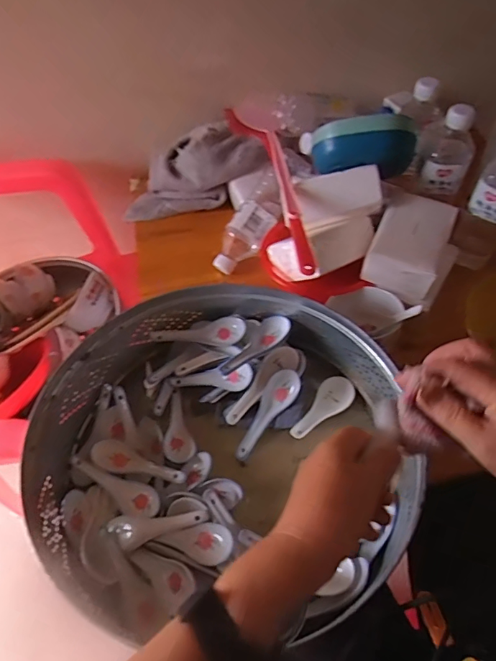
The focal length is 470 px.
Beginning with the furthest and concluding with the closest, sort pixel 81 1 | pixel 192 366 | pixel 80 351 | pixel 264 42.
pixel 264 42
pixel 81 1
pixel 192 366
pixel 80 351

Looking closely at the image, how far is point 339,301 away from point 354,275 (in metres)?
0.046

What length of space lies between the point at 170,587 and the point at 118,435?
0.184 meters

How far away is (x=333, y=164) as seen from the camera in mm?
662

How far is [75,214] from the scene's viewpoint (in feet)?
2.925

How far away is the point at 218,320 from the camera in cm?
62.7

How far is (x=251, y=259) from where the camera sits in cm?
72.5

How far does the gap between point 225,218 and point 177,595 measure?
0.574 m

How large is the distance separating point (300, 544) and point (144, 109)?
31.02 inches

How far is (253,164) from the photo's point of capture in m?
0.771

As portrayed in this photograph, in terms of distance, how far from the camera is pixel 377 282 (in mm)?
637

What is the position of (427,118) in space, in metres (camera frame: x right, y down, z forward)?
(0.276, -0.327, 0.720)

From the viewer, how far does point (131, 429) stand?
578 millimetres

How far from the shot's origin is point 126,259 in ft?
3.153

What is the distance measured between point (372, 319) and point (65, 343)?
47.3 centimetres

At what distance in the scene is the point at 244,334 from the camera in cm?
60.9

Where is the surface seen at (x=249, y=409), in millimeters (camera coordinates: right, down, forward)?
(1, 99, 581)

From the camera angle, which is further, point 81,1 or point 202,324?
point 81,1

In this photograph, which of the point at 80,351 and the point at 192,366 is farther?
the point at 192,366

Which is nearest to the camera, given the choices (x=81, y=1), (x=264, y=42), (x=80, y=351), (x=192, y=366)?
(x=80, y=351)

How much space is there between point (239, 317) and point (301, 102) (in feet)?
1.112

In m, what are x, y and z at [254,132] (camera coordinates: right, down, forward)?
(0.010, -0.324, 0.764)

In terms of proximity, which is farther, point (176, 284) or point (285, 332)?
point (176, 284)
